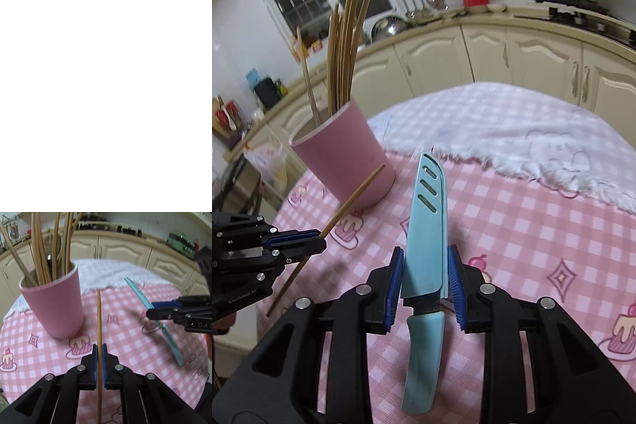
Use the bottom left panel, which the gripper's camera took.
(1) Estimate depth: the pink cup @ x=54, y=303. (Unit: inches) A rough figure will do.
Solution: 4 in
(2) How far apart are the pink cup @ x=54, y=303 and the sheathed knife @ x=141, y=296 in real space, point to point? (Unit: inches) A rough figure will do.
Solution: 5 in
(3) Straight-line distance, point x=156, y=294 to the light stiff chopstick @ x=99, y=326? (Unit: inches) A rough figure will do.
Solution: 9 in
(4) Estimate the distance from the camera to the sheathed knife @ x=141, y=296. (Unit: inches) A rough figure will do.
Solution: 7 in
